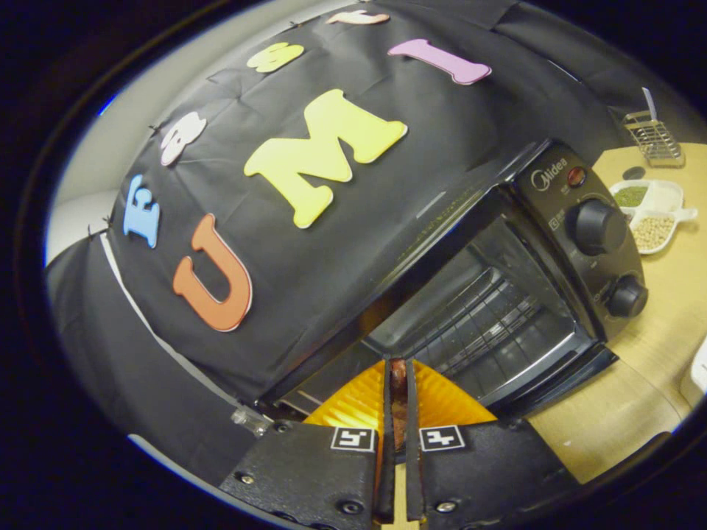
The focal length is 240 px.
Compute the depth of the spot at (251, 306) in camera coordinates.
23.1 in
For this image, determine the depth of the spot at (328, 121).
19.8 in
Guess how far the spot at (384, 107) is from the lens.
18.2 in
What's the depth to the spot at (415, 119)?
17.7 in
Is the spot at (352, 216) nearer than 40 in to the camera or not?
yes
